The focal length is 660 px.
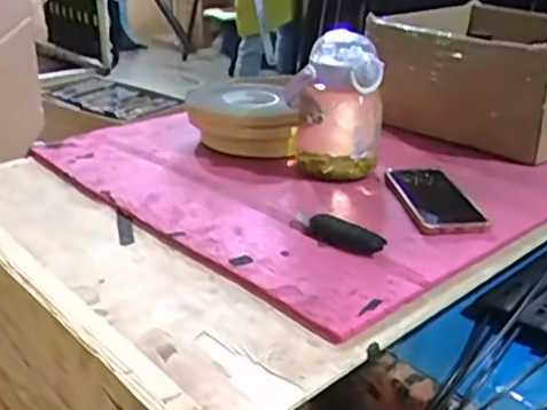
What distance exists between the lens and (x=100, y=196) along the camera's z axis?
0.775m

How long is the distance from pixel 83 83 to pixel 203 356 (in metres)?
2.030

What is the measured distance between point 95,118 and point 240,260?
1387 millimetres

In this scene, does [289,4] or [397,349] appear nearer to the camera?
[397,349]

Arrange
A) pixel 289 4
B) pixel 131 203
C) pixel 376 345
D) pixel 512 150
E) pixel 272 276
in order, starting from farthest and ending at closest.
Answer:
pixel 289 4 > pixel 512 150 > pixel 131 203 > pixel 272 276 > pixel 376 345

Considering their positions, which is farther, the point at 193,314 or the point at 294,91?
the point at 294,91

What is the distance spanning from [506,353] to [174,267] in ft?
1.102

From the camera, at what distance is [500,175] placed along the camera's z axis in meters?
0.838

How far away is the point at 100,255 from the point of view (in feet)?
2.203

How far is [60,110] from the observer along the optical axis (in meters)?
1.922

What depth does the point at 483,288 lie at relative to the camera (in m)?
0.690

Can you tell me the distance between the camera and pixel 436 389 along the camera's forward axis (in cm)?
57.9

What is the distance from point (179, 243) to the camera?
687 mm

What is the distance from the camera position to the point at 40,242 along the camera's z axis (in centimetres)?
67.9

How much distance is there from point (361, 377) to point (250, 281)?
139 mm

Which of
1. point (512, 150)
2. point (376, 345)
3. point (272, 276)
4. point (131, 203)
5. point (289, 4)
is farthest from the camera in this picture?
point (289, 4)

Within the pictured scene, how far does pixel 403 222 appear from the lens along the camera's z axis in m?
0.732

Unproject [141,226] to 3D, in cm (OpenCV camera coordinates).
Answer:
(-14.2, 2.3, 72.0)

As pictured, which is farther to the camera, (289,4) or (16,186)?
(289,4)

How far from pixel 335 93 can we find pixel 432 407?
35.5 cm

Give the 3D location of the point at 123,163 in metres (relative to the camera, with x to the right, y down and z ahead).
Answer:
(-0.193, -0.054, 0.859)

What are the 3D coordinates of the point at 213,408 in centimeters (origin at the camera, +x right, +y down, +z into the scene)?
(-4.3, 14.8, 48.4)

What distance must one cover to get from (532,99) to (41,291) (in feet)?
1.876
